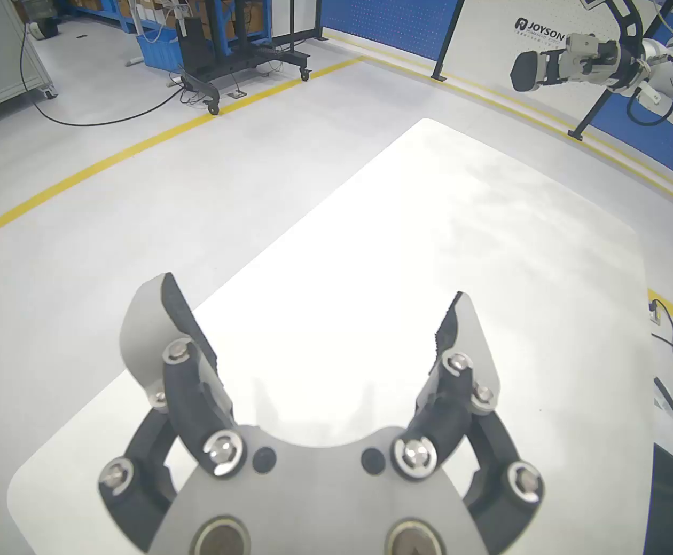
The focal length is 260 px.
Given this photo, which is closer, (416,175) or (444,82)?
(416,175)

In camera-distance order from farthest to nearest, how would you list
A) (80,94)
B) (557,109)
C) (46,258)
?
(557,109)
(80,94)
(46,258)

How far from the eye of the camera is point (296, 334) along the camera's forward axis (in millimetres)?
303

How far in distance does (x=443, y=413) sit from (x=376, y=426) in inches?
8.89

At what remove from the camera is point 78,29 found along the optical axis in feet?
9.132

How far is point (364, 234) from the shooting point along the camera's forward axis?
16.47 inches

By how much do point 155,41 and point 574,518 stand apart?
319.9 centimetres

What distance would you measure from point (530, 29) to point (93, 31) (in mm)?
4901

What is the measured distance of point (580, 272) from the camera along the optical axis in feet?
1.516

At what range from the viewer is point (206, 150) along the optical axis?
149.3cm

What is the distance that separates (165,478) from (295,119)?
83.85 inches

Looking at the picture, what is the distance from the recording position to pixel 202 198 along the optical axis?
1.270 meters

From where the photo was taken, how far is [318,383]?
0.276 m

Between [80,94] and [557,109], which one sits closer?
[80,94]

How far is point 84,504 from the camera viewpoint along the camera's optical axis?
0.596 ft

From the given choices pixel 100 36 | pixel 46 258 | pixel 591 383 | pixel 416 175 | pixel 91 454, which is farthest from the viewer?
pixel 100 36

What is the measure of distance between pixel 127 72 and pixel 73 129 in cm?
100.0

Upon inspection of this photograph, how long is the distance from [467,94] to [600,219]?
2683 mm

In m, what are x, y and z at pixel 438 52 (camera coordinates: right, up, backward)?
(1.033, 2.260, -2.510)

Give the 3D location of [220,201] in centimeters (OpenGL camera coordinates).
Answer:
(-59.4, 38.7, -127.0)

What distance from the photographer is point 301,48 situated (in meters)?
2.747

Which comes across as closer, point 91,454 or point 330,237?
point 91,454

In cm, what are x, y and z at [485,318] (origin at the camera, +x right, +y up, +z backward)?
(21.3, -5.8, -37.0)
